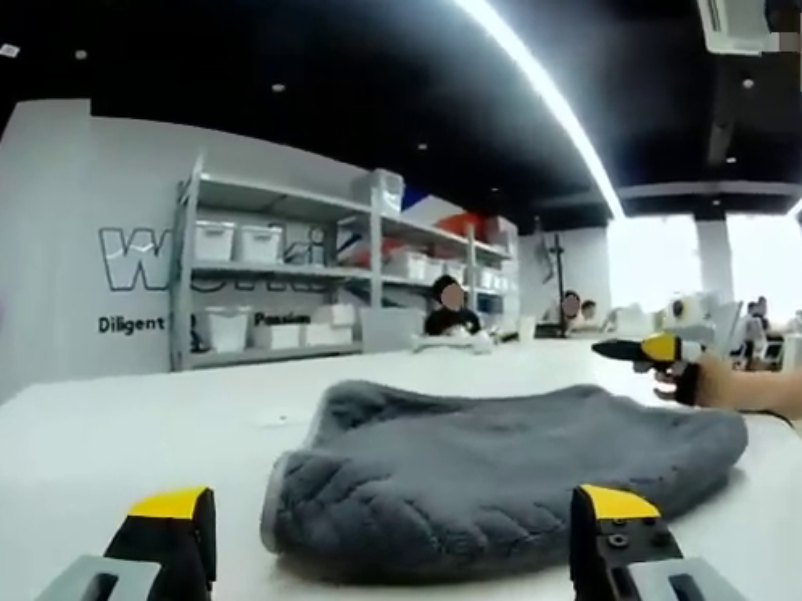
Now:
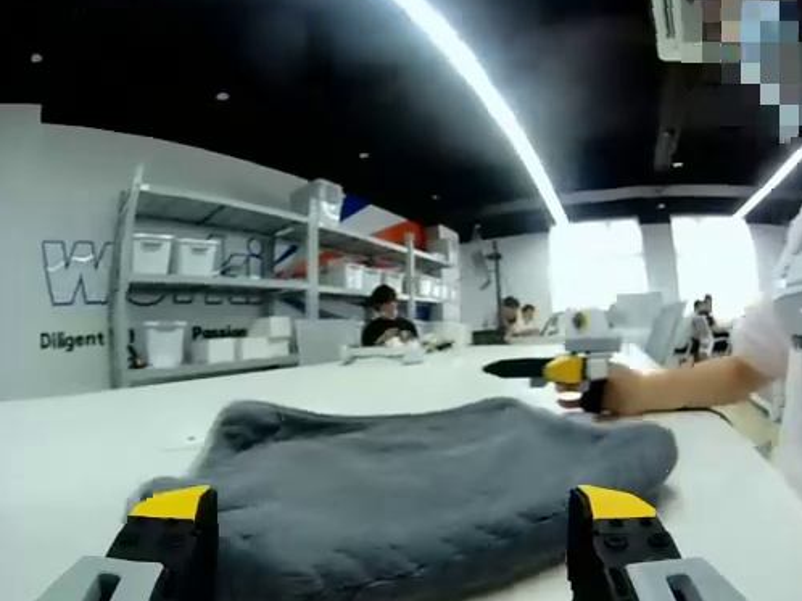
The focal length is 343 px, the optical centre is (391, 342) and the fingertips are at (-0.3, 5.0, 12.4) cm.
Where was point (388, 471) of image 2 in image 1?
[488, 450]
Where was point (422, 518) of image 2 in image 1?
[520, 493]
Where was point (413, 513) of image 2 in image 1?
[512, 488]
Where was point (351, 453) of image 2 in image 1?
[453, 433]
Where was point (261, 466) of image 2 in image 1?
[371, 443]
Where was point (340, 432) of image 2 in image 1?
[441, 413]
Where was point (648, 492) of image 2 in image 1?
[719, 474]
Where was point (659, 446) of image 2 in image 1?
[730, 433]
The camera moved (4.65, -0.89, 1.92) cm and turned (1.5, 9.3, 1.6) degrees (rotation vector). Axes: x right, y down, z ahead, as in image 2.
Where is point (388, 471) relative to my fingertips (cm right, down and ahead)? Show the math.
Same point in image 1: (488, 450)
Lens distortion: too large to triangulate
Depth by eye: about 22.6 cm
Right of the camera: about -0.2 cm
Down from the camera: about 8.9 cm
Offset = (right, down, depth) - fingertips = (-0.2, 8.9, 22.6) - (-0.3, 5.0, 12.4) = (0.1, 3.9, 10.2) cm
Between the fingers? no
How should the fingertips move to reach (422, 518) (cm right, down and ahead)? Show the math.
Same point in image 1: (520, 493)
Lens distortion: too large to triangulate
Depth by eye: about 15.7 cm
Right of the camera: about 1.6 cm
Down from the camera: about 8.9 cm
Offset = (right, down, depth) - fingertips = (1.6, 8.9, 15.7) - (-0.3, 5.0, 12.4) = (1.9, 3.9, 3.3) cm
Between the fingers? no
